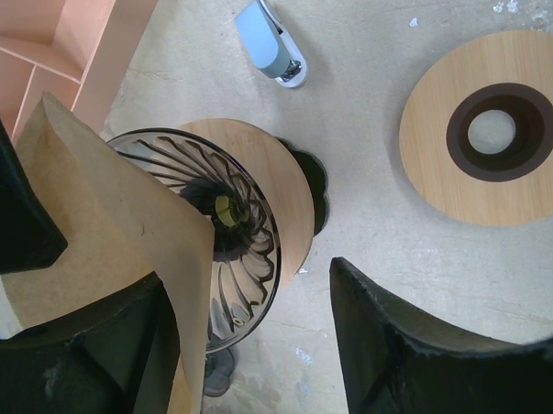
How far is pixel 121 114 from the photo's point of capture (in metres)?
0.346

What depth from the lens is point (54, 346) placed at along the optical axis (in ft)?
0.191

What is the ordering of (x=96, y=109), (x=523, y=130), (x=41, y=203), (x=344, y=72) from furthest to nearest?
(x=96, y=109), (x=344, y=72), (x=523, y=130), (x=41, y=203)

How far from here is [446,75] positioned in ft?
0.734

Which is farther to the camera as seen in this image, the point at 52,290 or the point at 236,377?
the point at 236,377

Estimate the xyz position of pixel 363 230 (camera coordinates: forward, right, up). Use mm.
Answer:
(292, 71, -19)

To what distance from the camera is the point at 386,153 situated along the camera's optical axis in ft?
0.890

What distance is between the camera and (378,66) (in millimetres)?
260

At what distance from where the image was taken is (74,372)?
0.206ft

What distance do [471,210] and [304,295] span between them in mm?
157

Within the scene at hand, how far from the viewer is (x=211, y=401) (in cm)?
39.6

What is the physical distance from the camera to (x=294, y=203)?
20.5 centimetres

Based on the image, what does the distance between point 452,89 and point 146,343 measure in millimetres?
225

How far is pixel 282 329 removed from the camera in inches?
13.42

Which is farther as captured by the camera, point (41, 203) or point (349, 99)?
point (349, 99)

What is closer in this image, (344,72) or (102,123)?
(344,72)

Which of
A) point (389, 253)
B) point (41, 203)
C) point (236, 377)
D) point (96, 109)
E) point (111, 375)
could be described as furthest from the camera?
point (236, 377)

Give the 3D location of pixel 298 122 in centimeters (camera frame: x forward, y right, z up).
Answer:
(28.9, 1.8, 6.9)

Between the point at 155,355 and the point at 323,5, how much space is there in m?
0.260

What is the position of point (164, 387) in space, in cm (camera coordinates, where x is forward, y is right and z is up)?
(11.2, -3.6, -5.8)

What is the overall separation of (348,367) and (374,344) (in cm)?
3.5

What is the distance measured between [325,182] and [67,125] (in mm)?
195

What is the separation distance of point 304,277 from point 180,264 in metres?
0.193
